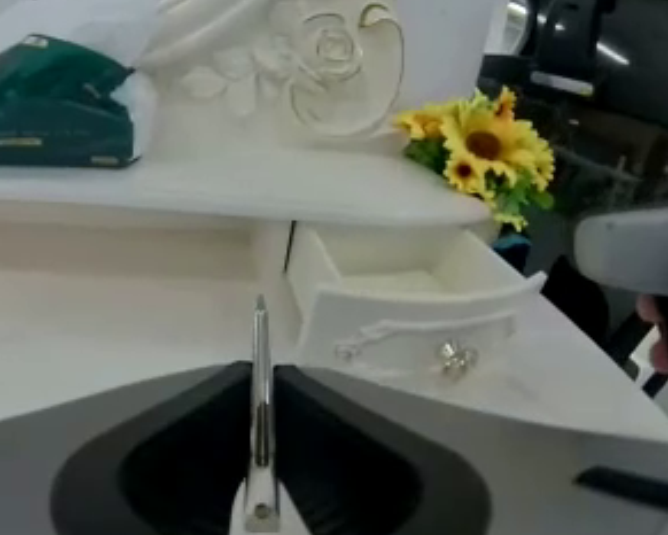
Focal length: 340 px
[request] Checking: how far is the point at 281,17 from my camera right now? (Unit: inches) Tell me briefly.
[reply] Maybe 9.7 in.
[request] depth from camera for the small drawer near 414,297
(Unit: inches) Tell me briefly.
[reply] It's roughly 7.3 in from the lens.
